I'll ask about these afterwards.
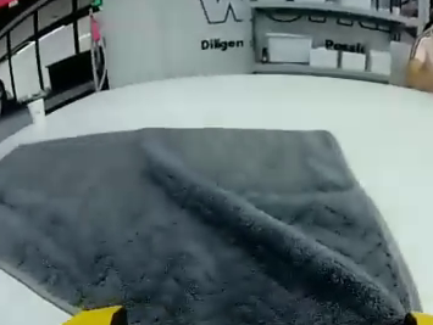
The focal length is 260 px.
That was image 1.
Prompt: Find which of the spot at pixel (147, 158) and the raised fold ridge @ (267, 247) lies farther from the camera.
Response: The spot at pixel (147, 158), it's more distant.

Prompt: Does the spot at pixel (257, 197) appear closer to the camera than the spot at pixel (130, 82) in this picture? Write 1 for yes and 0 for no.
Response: 1

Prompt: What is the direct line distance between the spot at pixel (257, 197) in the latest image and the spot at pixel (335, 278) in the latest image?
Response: About 10.0 cm.

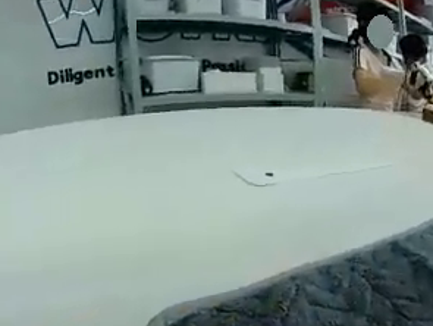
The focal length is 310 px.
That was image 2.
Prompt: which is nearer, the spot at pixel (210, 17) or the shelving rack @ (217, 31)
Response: The closer one is the spot at pixel (210, 17).

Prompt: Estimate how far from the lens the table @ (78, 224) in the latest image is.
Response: It's 21.7 cm away.

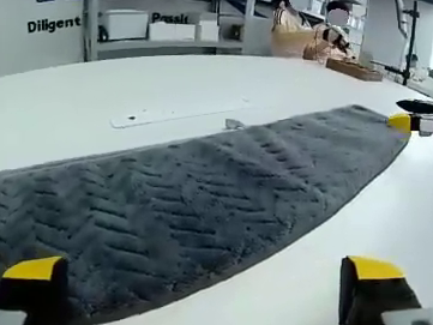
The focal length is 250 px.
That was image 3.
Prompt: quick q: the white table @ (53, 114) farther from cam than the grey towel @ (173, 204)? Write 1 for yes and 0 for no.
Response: 1

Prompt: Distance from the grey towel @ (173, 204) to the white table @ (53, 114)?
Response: The distance is about 30.2 cm.

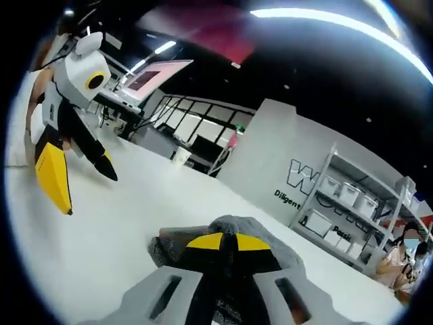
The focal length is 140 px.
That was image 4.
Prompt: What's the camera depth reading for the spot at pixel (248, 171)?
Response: Its depth is about 271.9 cm.

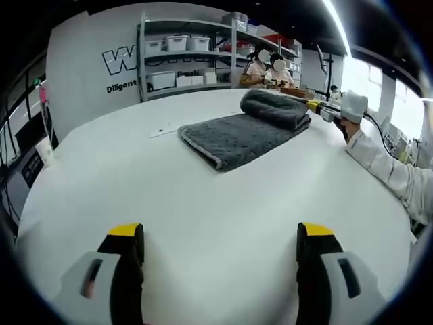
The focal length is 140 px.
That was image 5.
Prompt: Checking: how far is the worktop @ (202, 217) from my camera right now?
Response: It's roughly 13.7 cm from the lens.

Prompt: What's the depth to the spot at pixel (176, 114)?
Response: About 43.6 cm.

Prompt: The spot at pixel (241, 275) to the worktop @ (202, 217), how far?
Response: ~7.0 cm

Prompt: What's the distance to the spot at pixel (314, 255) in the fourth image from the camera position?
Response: 44.0 cm from the camera.

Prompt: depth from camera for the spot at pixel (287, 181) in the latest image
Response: 17.8 cm, roughly.

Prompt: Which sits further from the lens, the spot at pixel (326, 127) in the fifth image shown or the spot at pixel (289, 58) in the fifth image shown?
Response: My answer is the spot at pixel (289, 58) in the fifth image shown.

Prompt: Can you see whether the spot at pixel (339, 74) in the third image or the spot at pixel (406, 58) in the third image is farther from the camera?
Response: The farther one is the spot at pixel (406, 58) in the third image.

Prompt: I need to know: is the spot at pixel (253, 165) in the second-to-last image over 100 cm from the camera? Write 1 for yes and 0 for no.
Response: 1

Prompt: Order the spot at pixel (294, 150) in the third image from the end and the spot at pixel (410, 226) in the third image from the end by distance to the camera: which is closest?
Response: It looks like the spot at pixel (410, 226) in the third image from the end is nearer.

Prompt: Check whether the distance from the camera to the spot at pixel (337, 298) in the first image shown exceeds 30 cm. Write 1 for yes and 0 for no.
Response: 0

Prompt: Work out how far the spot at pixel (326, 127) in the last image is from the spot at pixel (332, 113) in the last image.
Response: The distance is about 13.8 cm.

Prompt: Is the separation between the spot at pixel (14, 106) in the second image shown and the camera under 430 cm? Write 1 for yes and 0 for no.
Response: 1

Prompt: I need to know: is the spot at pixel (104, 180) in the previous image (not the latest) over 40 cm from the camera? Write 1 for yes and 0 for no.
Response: 0

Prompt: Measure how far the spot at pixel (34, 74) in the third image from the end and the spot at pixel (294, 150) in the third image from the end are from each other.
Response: Roughly 76.3 cm in a straight line.

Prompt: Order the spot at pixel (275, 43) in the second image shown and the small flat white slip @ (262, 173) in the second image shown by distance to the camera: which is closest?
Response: Should be the small flat white slip @ (262, 173) in the second image shown.

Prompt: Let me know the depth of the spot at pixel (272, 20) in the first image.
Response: The camera is 235.4 cm from the spot at pixel (272, 20) in the first image.

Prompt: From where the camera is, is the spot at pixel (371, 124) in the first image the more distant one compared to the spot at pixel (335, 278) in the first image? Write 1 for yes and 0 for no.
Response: 1

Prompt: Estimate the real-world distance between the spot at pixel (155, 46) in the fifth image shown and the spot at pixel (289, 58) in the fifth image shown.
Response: It's about 447.3 cm.

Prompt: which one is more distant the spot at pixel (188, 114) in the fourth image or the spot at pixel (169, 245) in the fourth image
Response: The spot at pixel (188, 114) in the fourth image is further.

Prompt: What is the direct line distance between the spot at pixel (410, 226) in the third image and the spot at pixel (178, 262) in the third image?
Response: roughly 23.9 cm

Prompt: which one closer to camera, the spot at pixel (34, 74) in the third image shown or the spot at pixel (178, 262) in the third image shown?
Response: The spot at pixel (178, 262) in the third image shown is in front.

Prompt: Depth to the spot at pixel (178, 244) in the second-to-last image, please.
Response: 13.0 cm or so.

